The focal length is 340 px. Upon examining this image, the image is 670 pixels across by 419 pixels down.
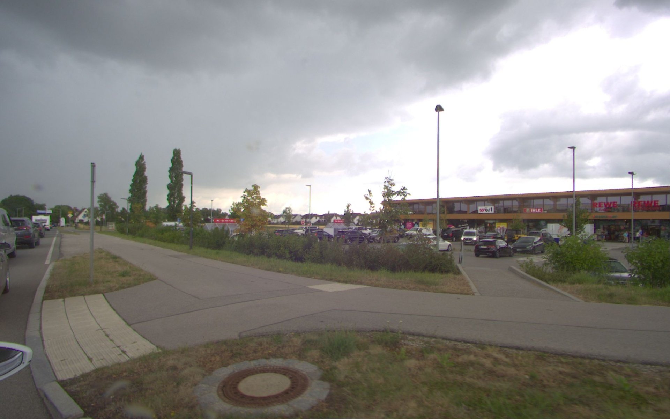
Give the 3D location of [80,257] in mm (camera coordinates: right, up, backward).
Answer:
(-9833, -1555, -13221)

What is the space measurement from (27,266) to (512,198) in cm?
7508

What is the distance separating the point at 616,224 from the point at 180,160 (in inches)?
3231

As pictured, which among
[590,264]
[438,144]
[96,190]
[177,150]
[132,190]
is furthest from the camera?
[177,150]

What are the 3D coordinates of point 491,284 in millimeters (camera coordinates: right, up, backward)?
(4020, -1707, -8825)

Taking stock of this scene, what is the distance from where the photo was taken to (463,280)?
882cm

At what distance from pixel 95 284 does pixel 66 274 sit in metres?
1.76

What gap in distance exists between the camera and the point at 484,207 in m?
65.7

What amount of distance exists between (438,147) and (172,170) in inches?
2824

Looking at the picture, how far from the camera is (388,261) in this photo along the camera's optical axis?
11840 mm

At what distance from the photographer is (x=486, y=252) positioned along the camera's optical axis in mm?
26692

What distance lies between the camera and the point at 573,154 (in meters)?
26.4

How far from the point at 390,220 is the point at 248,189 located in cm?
1395

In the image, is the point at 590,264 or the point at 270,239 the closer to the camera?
the point at 590,264

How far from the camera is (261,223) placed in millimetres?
25096

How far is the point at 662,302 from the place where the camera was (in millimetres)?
6293

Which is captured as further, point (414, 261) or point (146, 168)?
point (146, 168)

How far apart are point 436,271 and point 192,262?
28.0 ft

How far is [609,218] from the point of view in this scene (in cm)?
5090

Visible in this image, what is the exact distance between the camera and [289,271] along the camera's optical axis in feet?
32.9

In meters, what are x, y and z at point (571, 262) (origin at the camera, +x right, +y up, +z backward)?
(7.98, -1.51, -11.57)

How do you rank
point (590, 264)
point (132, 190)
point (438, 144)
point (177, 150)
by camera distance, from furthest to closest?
point (177, 150) → point (132, 190) → point (438, 144) → point (590, 264)

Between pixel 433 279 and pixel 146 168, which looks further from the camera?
pixel 146 168
